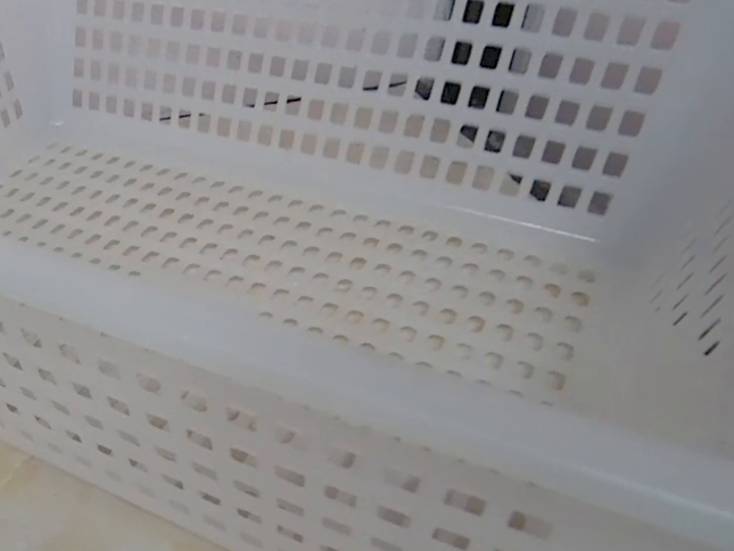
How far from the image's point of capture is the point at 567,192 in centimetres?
37.4

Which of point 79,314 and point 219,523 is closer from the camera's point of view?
point 79,314

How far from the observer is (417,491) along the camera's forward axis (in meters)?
0.156

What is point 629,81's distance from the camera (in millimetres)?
341

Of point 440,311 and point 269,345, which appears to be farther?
point 440,311

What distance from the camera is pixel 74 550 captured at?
0.206m

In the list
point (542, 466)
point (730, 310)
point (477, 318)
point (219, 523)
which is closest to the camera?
point (542, 466)

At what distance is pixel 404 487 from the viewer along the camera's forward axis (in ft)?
0.514

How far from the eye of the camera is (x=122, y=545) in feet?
0.690

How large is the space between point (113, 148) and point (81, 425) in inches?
9.28

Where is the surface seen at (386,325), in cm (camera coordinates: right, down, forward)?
(0.5, 1.8, 31.3)

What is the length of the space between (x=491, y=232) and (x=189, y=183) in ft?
0.440

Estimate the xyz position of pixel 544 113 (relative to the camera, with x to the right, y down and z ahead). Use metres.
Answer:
(0.061, -0.057, 0.360)

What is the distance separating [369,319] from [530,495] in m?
0.171

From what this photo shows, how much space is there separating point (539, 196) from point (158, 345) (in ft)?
0.876

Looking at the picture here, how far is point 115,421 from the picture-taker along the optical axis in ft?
0.600

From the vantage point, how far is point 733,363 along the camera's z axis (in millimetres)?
231
